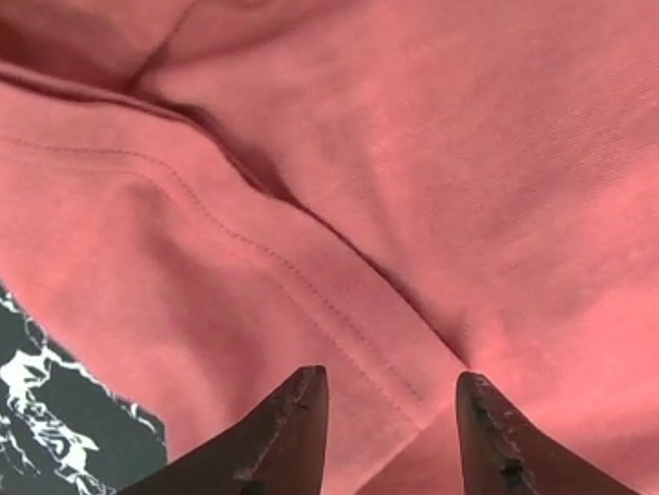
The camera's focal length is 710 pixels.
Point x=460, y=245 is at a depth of 6.7 in.
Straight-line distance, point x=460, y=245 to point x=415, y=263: 0.5 in.
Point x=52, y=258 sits 7.3 in from the camera.
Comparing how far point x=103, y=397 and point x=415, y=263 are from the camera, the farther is point x=103, y=397.
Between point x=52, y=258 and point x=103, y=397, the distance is 2.8 in.
